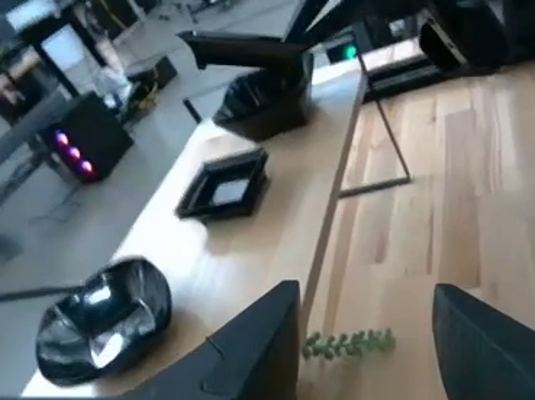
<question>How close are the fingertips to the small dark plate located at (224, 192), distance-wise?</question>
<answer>27.6 cm</answer>
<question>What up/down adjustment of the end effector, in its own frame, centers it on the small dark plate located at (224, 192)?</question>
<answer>down: 4.4 cm</answer>
